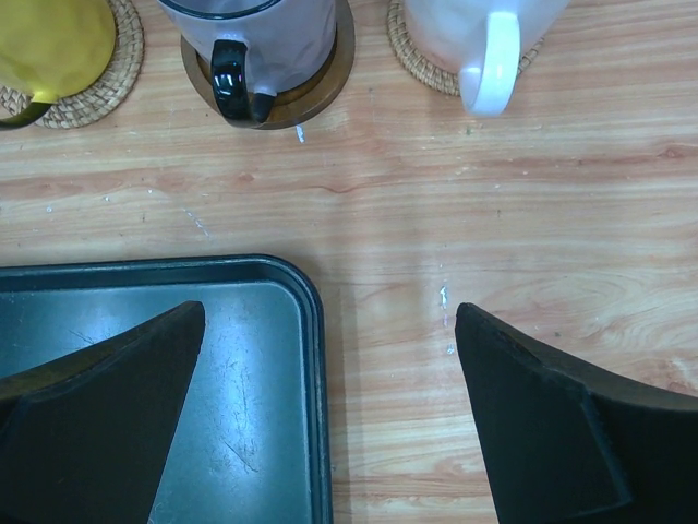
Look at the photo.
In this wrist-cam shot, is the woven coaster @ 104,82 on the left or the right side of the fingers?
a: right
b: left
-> b
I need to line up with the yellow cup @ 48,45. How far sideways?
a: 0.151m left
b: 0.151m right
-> a
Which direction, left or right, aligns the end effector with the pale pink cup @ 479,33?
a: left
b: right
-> b
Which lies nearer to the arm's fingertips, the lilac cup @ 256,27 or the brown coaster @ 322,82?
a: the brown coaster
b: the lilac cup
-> b
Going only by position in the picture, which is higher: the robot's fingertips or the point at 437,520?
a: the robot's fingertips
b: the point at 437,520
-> a
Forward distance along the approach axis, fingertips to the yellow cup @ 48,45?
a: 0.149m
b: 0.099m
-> a
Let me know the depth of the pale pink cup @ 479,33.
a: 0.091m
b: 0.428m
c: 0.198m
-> c
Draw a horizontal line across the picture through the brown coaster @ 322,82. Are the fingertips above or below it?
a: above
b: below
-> b
